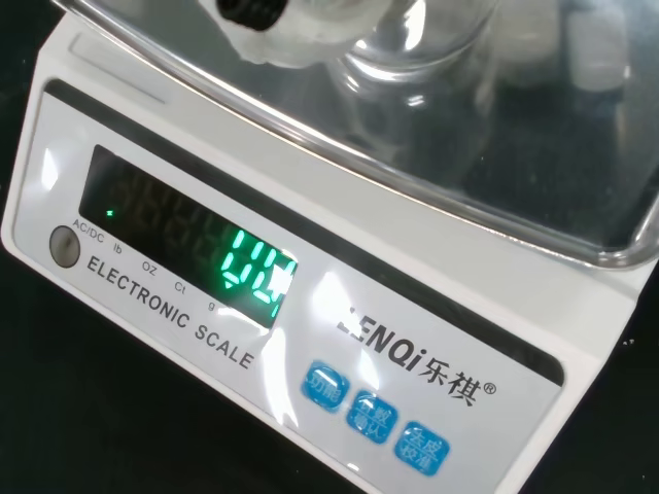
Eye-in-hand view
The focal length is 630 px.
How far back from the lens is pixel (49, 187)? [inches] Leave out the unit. 8.2
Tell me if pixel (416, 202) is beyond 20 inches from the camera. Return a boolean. False
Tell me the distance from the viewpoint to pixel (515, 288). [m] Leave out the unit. 0.158
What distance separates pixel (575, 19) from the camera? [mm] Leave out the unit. 159
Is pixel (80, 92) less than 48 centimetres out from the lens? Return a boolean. True
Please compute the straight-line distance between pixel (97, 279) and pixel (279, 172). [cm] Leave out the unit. 7.8
